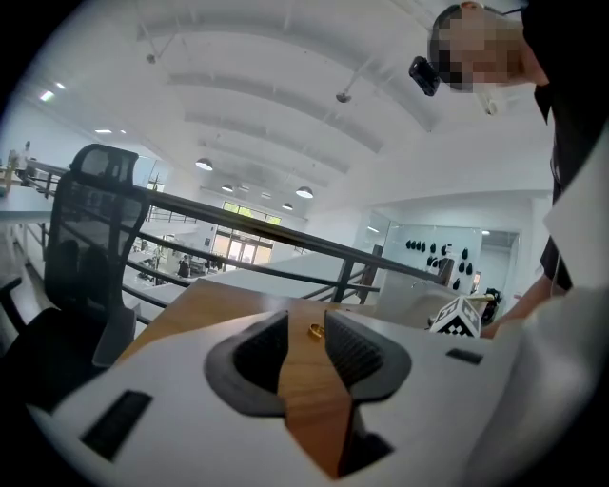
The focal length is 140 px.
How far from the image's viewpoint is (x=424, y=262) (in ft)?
10.364

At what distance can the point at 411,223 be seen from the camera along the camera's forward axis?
3.663 meters

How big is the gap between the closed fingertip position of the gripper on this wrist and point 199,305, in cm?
40.2

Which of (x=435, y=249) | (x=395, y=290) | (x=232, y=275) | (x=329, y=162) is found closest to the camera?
(x=395, y=290)

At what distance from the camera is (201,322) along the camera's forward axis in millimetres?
276

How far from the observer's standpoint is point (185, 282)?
1.996 feet

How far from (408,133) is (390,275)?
3.499 metres

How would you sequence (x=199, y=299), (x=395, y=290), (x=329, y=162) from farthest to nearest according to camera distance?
1. (x=329, y=162)
2. (x=395, y=290)
3. (x=199, y=299)

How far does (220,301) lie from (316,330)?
0.319m

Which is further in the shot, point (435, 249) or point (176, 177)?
point (176, 177)

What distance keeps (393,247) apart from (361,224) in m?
1.631

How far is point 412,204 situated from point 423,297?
2.795 metres

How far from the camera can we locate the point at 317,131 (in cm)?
313.5

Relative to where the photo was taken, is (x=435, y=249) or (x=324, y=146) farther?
(x=324, y=146)

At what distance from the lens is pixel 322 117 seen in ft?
8.324

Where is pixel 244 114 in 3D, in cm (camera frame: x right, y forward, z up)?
(-159.7, 287.4, 334.5)

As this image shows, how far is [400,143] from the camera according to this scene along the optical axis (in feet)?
7.967

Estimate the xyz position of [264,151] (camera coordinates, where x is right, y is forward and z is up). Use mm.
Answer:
(-1406, 4399, 3106)

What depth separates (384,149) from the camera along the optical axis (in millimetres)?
2891

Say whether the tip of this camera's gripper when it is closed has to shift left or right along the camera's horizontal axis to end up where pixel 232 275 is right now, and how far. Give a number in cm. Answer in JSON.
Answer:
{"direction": "left", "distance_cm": 107.5}

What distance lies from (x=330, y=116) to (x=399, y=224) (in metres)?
3.753

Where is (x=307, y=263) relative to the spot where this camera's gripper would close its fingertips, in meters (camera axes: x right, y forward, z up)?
(0.044, 2.215, -0.323)

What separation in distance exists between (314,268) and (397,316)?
1986 millimetres

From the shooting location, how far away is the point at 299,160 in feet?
14.967

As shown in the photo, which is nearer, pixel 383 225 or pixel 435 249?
pixel 435 249

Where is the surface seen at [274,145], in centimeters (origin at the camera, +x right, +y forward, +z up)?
(-96.4, 403.5, 308.2)

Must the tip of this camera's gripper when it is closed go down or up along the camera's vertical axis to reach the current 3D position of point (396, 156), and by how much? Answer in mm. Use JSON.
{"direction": "up", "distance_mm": 1884}
